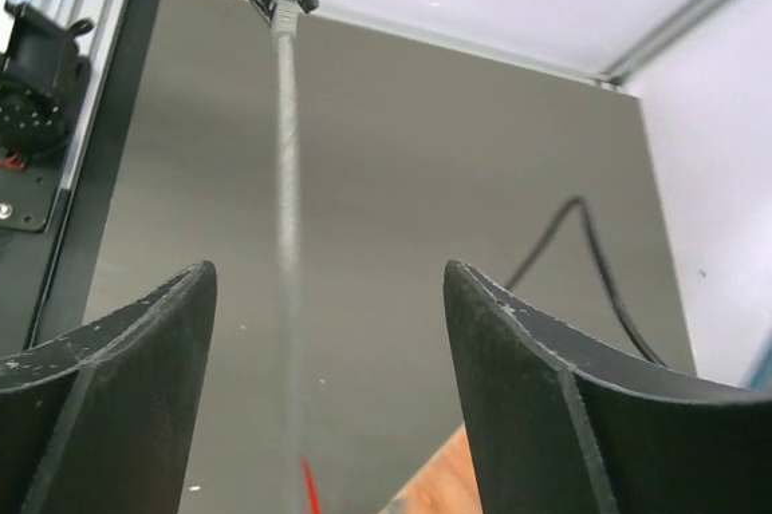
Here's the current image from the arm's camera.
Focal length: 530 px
**How far should you strafe to line up with the wooden board at column 440, row 493?
Options: left 9.6cm | right 9.6cm**
right 9.6cm

**From the fingertips, how far forward (along the gripper axis) is the wooden board at column 440, row 493 in cm?**
2.6cm.

